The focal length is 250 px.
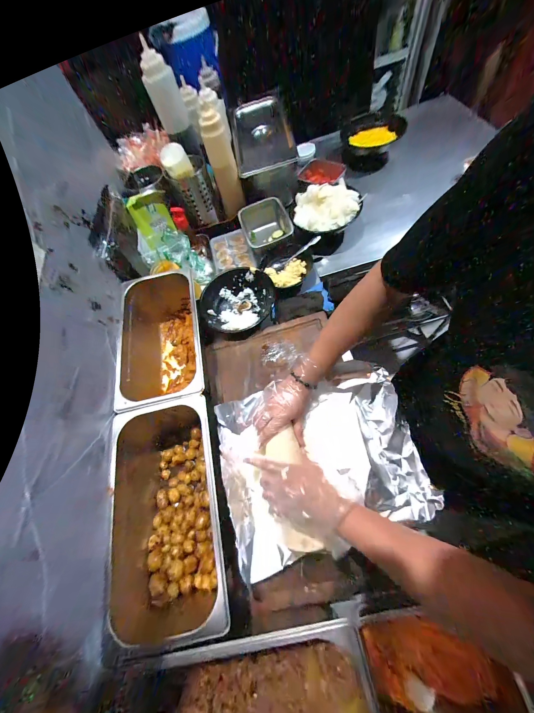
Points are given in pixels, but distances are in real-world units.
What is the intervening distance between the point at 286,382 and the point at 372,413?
0.17 metres

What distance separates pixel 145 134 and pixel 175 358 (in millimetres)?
751

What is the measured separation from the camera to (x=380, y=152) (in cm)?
77.7

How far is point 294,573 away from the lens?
403 millimetres

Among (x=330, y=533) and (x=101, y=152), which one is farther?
(x=101, y=152)

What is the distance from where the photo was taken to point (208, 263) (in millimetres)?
769

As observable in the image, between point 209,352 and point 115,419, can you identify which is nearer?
point 115,419

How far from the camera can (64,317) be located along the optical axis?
42.8 centimetres

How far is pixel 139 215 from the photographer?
2.105 ft

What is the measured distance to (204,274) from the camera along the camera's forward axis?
0.75 m

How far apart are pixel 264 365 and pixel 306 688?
497 millimetres

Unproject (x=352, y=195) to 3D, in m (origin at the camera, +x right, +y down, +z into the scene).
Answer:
(0.239, -0.448, 0.683)

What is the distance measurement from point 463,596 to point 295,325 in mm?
567

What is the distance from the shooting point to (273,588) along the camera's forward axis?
390 millimetres

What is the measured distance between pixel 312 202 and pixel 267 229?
17.2 centimetres

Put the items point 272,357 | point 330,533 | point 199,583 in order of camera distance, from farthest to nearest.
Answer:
point 272,357 → point 199,583 → point 330,533

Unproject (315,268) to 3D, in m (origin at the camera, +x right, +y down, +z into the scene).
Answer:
(0.134, -0.246, 0.685)

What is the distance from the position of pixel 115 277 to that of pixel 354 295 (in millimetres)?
511

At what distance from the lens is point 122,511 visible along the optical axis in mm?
445

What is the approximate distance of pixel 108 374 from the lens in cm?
46.9

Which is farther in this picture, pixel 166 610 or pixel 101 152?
pixel 101 152

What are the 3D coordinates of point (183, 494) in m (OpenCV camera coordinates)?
(-0.165, 0.274, 0.488)

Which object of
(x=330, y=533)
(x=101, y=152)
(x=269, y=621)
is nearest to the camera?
(x=330, y=533)
